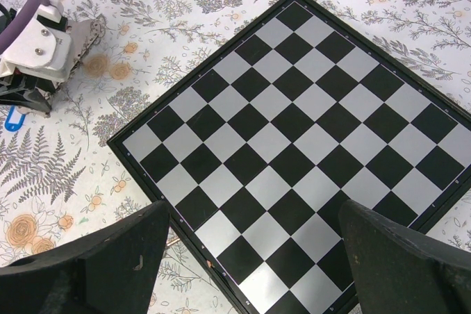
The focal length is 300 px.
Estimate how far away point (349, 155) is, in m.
0.318
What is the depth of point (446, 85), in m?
0.351
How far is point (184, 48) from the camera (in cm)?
41.3
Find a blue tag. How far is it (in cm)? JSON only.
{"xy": [14, 121], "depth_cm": 41.1}
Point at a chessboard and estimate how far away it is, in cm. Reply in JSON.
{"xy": [301, 125], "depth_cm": 33.5}
